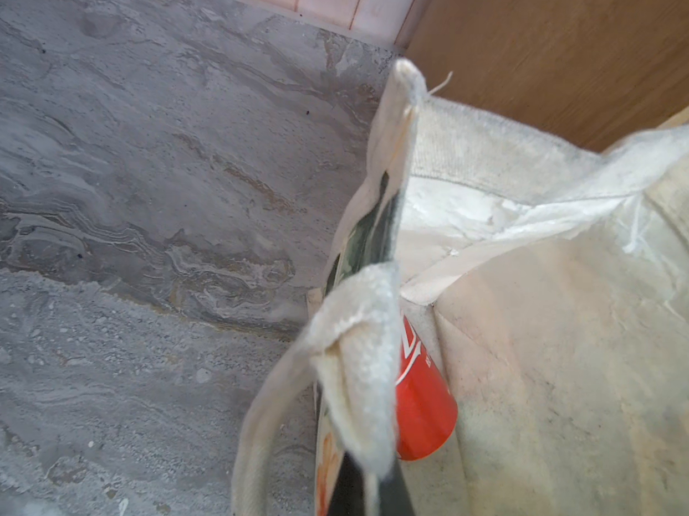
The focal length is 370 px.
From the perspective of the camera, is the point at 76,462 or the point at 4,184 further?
the point at 4,184

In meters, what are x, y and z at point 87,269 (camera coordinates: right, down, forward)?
(-0.194, 0.008, 0.297)

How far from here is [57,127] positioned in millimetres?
325

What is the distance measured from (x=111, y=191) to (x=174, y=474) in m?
0.212

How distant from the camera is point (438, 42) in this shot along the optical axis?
366mm

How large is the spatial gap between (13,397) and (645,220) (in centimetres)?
38.0

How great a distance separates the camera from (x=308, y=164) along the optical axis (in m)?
0.381

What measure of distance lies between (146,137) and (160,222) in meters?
0.079

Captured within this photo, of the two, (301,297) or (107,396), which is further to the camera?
(301,297)

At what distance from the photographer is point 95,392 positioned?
0.274m

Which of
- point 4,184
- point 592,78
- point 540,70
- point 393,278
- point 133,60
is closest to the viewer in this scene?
point 393,278

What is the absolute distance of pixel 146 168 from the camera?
1.095 ft

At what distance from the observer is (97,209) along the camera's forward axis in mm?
312

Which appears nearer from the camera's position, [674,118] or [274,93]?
[674,118]

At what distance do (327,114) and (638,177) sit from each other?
1.043ft

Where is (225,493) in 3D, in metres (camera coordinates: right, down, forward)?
(-0.084, 0.157, 0.275)

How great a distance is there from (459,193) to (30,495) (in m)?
0.311

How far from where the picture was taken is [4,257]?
0.286 meters

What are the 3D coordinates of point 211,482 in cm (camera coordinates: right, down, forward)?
(-9.4, 15.0, 27.5)

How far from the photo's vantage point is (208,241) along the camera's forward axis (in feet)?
1.079

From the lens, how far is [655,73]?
0.534 ft

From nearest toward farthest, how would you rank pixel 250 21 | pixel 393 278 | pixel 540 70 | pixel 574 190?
pixel 393 278 < pixel 574 190 < pixel 540 70 < pixel 250 21

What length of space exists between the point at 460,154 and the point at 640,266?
117mm
